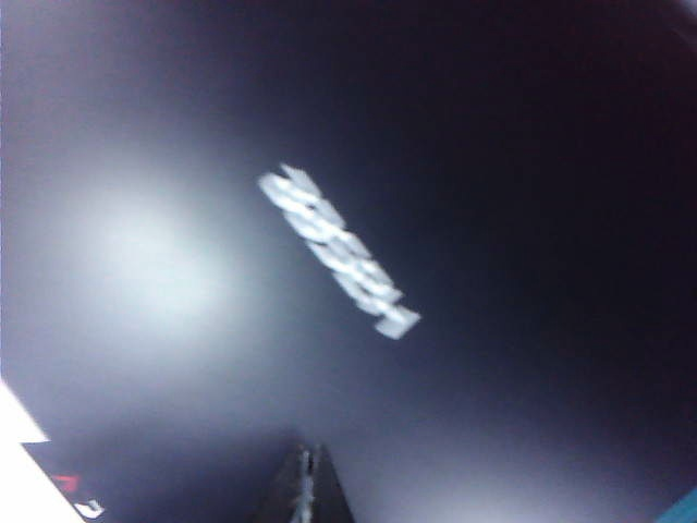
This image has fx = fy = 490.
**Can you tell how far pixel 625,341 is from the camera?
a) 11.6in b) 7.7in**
b

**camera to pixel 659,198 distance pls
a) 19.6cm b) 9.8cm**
a

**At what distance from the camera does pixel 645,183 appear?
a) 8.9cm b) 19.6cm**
b

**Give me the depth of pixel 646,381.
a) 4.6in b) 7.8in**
b

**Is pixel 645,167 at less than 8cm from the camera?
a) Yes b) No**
b

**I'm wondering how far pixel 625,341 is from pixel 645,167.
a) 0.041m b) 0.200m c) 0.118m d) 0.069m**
d

